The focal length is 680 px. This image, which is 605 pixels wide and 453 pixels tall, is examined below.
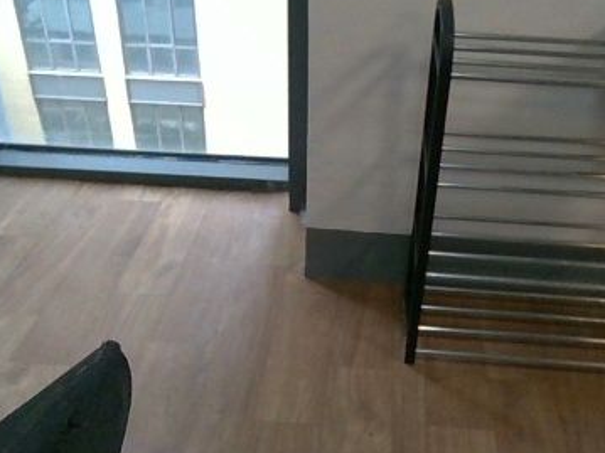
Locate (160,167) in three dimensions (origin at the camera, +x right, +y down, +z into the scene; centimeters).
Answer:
(-31.9, -13.4, 154.6)

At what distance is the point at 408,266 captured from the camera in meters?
1.170

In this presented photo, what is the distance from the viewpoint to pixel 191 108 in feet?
5.165

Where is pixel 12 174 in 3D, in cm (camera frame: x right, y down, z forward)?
(-65.5, -11.9, 155.4)

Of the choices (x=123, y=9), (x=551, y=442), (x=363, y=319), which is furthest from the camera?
(x=123, y=9)

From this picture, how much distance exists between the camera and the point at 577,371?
38.19 inches

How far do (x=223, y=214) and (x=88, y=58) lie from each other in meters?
0.512

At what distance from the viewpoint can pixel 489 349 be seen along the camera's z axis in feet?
3.332

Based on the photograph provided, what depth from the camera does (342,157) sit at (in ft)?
3.612

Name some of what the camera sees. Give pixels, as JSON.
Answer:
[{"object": "rack", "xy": [437, 197]}]

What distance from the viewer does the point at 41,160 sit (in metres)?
1.577

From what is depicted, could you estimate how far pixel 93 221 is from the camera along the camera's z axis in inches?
53.26

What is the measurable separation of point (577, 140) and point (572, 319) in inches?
11.28

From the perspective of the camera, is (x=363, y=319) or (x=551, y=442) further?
(x=363, y=319)

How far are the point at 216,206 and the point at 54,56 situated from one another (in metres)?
0.539

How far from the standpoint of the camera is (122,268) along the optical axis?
1.208 meters

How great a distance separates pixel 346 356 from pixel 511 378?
0.795ft

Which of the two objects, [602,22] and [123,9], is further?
[123,9]
